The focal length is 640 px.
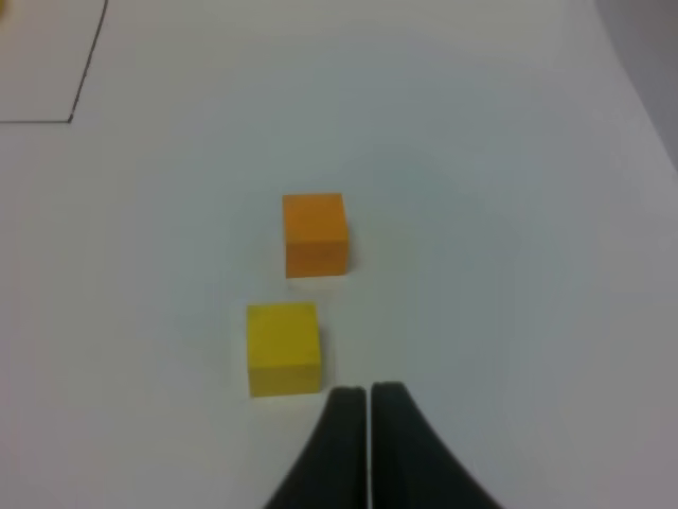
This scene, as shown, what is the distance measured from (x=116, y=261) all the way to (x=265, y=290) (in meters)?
0.10

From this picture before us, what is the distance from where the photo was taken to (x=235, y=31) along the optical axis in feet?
1.99

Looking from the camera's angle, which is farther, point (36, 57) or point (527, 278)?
point (36, 57)

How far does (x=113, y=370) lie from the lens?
1.255ft

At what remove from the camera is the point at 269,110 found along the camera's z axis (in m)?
0.54

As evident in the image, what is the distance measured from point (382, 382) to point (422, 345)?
1.51 inches

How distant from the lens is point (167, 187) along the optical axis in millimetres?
478

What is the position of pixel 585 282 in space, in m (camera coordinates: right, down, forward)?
(0.171, 0.019, 0.456)

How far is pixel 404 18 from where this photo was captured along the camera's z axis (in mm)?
646

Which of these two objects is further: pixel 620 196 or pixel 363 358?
pixel 620 196

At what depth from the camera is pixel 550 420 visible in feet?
1.27

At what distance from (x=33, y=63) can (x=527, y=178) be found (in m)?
0.42

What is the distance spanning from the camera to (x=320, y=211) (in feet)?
1.39

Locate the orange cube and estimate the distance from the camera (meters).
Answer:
(315,233), 0.410 meters

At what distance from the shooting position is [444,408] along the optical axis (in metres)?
0.39

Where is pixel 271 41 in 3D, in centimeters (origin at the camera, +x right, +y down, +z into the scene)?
(-6.5, -19.8, 60.2)

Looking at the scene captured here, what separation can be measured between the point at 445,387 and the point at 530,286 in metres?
0.10
